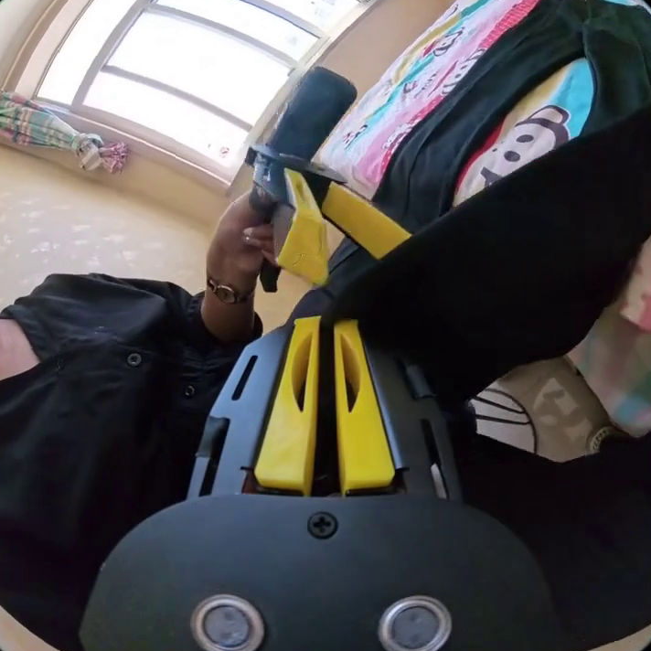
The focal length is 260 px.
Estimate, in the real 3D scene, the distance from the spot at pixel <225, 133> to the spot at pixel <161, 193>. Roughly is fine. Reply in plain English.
Straight-line distance, the spot at pixel <225, 133> to the spot at pixel <161, 193>: 0.6 meters.

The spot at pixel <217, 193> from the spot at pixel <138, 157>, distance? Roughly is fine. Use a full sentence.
The segment joining the spot at pixel <217, 193> and the spot at pixel <138, 157> has a length of 0.7 meters.

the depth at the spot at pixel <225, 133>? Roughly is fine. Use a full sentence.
Measured from the camera, the spot at pixel <225, 133> is 1.5 meters away.

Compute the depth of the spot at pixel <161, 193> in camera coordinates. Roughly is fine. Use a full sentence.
The distance from the camera to the spot at pixel <161, 193> comes out to 1.5 meters.

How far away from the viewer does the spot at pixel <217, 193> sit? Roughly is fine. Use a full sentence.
In this image, the depth of the spot at pixel <217, 193> is roughly 1.6 meters.

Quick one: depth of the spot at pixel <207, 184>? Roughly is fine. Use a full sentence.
Measured from the camera, the spot at pixel <207, 184> is 1.6 meters away.

